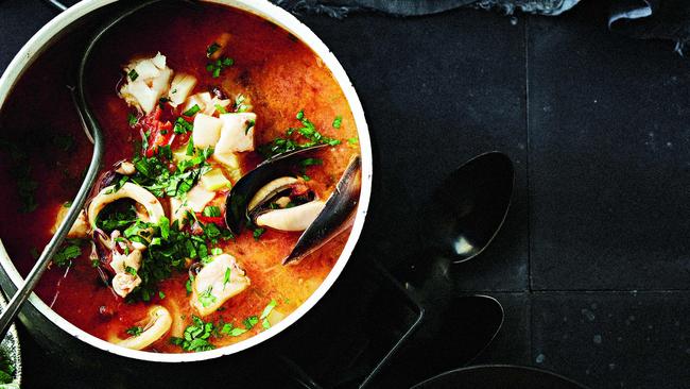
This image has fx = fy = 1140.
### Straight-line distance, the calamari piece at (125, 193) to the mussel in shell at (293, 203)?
91 mm

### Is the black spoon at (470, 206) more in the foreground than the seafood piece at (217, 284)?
no

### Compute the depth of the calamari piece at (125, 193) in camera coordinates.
614 mm

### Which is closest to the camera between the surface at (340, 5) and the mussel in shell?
the mussel in shell

